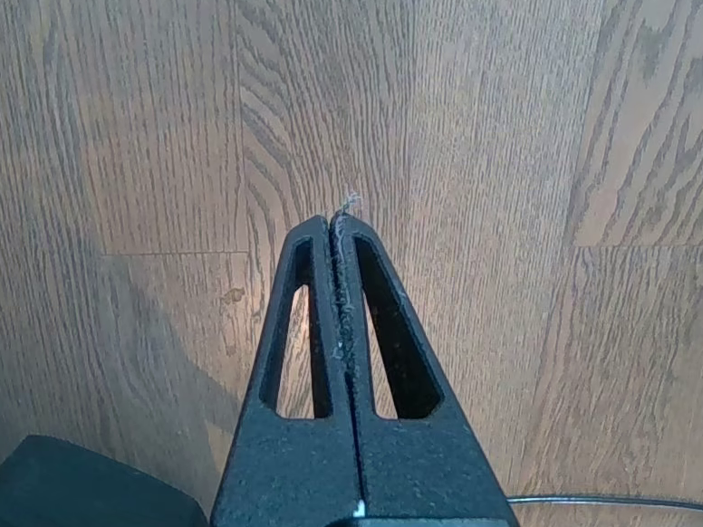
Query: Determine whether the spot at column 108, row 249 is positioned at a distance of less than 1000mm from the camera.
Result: Yes.
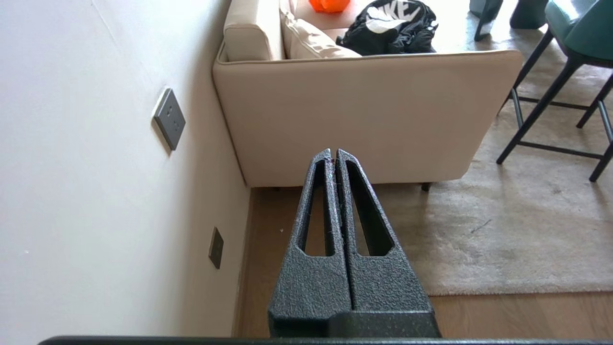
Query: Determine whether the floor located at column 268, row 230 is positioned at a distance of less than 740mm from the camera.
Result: No.
